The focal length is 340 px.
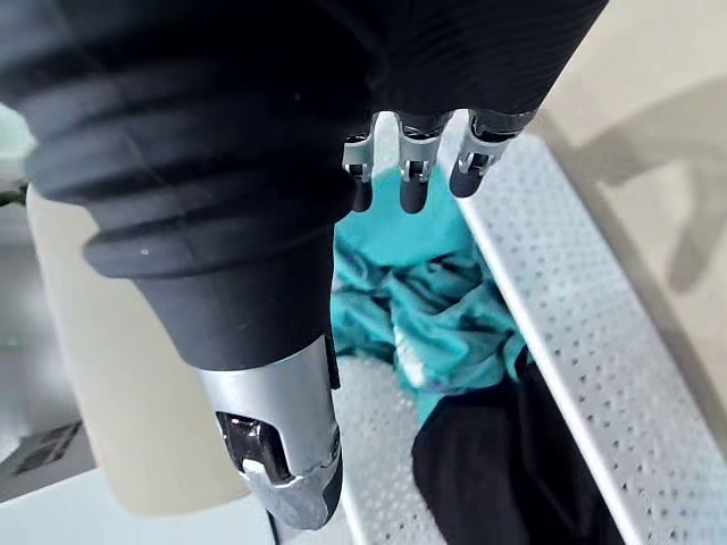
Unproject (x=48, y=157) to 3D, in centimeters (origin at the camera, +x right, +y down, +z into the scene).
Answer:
(-4.2, -1.7, 4.7)

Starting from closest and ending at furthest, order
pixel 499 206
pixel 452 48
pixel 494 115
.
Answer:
1. pixel 452 48
2. pixel 494 115
3. pixel 499 206

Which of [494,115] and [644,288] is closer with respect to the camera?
[494,115]

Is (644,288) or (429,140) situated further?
(644,288)

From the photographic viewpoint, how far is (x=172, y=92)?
0.130ft

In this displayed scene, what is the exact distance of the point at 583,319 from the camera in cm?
18.3

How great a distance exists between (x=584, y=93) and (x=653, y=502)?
0.755 ft

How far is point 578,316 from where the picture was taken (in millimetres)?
182

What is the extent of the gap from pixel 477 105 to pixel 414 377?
22.4 cm

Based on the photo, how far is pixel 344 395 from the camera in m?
0.324

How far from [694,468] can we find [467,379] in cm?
13.1

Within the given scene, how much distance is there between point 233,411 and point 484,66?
0.084m

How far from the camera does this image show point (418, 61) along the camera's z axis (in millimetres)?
64

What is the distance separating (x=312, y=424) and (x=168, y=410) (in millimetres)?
370

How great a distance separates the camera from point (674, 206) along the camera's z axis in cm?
19.1

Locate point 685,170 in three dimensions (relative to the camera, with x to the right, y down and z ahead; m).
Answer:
(0.183, -0.062, 0.185)

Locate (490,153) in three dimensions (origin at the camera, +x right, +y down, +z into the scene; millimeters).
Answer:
(52, -50, 131)

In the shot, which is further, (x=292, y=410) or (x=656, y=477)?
(x=656, y=477)

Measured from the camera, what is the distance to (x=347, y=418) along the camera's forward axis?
1.046 ft

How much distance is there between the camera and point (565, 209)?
20.9cm

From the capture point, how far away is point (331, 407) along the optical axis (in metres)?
0.078

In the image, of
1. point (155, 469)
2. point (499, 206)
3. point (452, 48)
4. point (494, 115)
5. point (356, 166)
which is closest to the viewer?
point (452, 48)

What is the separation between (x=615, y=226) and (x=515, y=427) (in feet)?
0.481
